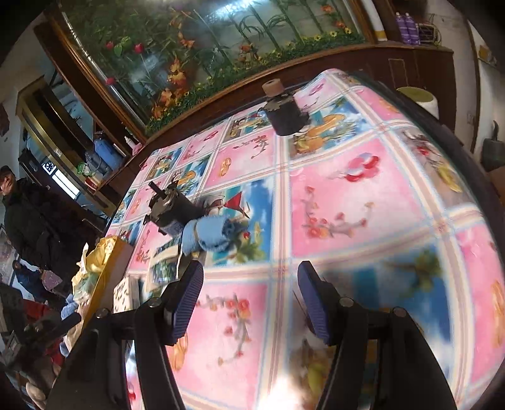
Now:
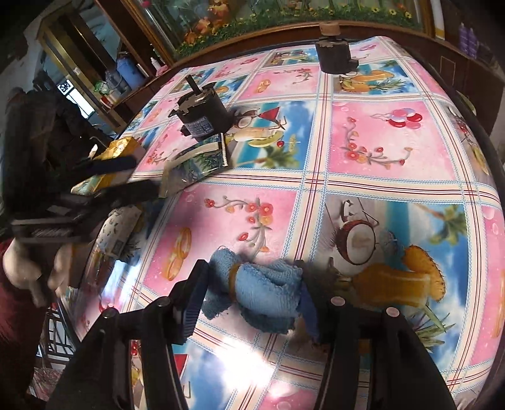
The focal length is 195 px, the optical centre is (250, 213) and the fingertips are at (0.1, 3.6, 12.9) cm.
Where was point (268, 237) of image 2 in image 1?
[249, 329]
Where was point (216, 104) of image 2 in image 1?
[182, 203]
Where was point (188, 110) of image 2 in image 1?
[158, 217]
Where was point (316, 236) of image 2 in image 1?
[289, 322]
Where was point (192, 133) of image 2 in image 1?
[168, 233]
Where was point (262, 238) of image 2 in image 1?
[244, 331]
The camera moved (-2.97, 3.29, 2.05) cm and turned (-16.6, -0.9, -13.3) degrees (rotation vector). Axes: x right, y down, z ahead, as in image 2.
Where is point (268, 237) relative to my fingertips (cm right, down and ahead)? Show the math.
Match in image 1: (249, 329)
Lens distortion: too large to triangulate
Depth by eye: about 14.6 cm
Right of the camera = (x - centre x) * depth / focal length = (268 - 250) * 14.6 / 195 = 1.3 cm
Down from the camera = (y - centre y) * depth / focal length = (237 - 213) * 14.6 / 195 = 1.8 cm
Offset = (right, down, depth) - fingertips = (1.3, 1.8, 14.6) - (0.1, 3.6, 12.9) = (1.2, -1.8, 1.7) cm
Would closing now pinch that exact spot? no
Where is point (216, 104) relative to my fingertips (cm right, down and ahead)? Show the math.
Match in image 1: (182, 203)
Lens distortion: too large to triangulate
Depth by eye: about 20.2 cm
Right of the camera: about -4.1 cm
Down from the camera: about -13.0 cm
Offset = (right, down, depth) - fingertips = (-4.1, -13.0, 20.2) - (0.1, 3.6, 12.9) = (-4.2, -16.6, 7.3) cm
Would closing now pinch that exact spot? no
